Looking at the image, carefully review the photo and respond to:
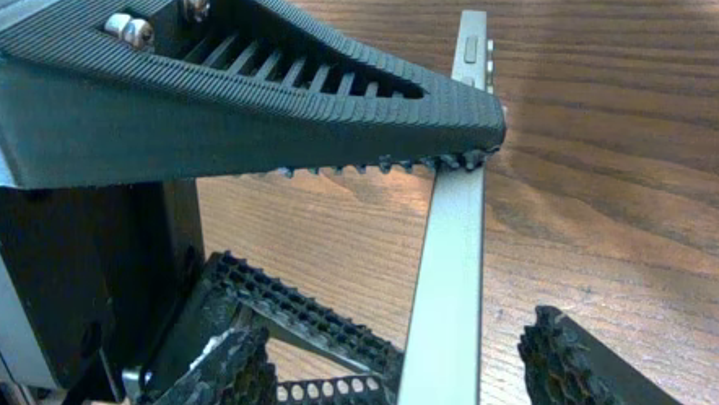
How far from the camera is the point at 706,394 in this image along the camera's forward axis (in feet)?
0.61

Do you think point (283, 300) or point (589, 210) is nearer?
point (283, 300)

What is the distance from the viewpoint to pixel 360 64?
0.324ft

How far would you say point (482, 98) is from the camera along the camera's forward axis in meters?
0.10

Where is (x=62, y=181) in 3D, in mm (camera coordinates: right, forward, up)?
(-40, 72, 3)

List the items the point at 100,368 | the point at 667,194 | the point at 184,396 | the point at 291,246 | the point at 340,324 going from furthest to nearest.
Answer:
the point at 291,246 > the point at 667,194 > the point at 340,324 > the point at 100,368 > the point at 184,396

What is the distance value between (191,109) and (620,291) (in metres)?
0.19

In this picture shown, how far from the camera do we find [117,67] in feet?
0.23

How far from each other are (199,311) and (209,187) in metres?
0.22

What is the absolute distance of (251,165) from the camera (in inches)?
3.13

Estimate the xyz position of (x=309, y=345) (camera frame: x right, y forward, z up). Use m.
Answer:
(-0.014, 0.152, -0.040)

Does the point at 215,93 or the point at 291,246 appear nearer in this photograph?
the point at 215,93

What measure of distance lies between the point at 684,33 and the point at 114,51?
0.23 meters

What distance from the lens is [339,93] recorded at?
92 millimetres

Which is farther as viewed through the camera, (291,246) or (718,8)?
(291,246)

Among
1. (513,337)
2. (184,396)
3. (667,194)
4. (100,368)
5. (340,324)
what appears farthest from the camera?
(513,337)

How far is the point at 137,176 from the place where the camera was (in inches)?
2.95

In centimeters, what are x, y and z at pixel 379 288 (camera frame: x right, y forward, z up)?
(1.0, 26.7, -4.3)

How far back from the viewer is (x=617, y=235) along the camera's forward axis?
0.21 meters

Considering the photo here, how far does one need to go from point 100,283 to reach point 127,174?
45 millimetres

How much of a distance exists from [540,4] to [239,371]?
23.8cm

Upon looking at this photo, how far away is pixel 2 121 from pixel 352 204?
8.94 inches

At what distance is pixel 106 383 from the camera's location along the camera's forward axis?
0.13m
